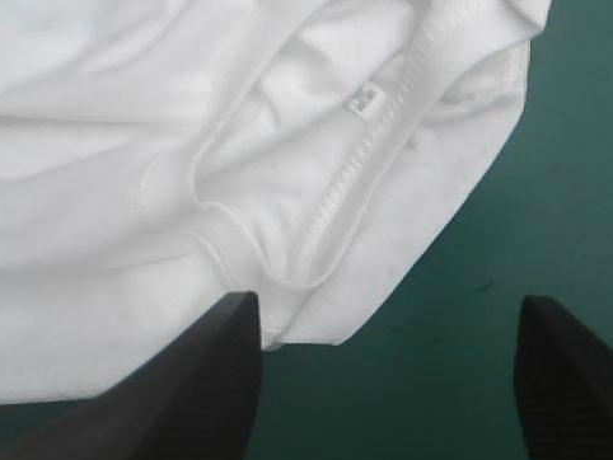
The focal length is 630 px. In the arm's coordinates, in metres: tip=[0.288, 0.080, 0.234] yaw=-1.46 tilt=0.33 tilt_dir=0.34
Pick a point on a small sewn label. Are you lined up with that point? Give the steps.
Small sewn label: at (366, 101)
Going straight down, the gripper lands at: (410, 236)
Gap right in the picture ≈ -0.020 m
Gap up in the picture ≈ 0.058 m
Picture right, in the arm's axes = (cos(yaw), sin(yaw)) = (cos(-1.46), sin(-1.46)) = (0.111, -0.994)
Picture up, in the arm's axes = (-sin(yaw), cos(yaw)) = (0.994, 0.111)
Move = gap right × picture right + gap up × picture up = -0.020 × (0.111, -0.994) + 0.058 × (0.994, 0.111) = (0.055, 0.026) m
Goal = tip + move = (0.288, 0.080) + (0.055, 0.026) = (0.343, 0.106) m
Distance to move = √(0.055² + 0.026²) = 0.061 m
Lined up (within 0.02 m)? 0.061 ≥ 0.02, so no
